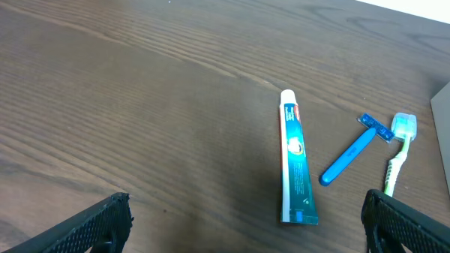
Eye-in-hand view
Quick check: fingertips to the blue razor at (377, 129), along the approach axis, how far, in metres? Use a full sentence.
Moving straight along its axis, the tool tip reaches the level of the blue razor at (377, 129) after 0.174 metres.

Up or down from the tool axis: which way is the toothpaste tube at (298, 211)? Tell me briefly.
Shift down.

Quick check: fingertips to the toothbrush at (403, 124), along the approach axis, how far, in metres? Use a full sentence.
Moving straight along its axis, the tool tip reaches the level of the toothbrush at (403, 124) after 0.179 metres.

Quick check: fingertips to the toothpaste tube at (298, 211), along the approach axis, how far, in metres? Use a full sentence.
Moving straight along its axis, the tool tip reaches the level of the toothpaste tube at (298, 211) after 0.082 metres.

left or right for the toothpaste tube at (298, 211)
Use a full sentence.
To line up with the toothpaste tube at (298, 211), the gripper must shift right.

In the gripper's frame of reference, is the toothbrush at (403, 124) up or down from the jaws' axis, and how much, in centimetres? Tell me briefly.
You'd move 5.7 centimetres down.

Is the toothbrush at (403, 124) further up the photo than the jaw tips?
Yes.

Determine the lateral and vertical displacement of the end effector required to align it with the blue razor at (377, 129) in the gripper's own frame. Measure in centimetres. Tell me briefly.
Move 15.6 centimetres right and 6.2 centimetres down.

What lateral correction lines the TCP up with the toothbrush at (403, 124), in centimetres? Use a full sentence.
Taken left-right from the claw, the toothbrush at (403, 124) is located 18.9 centimetres right.

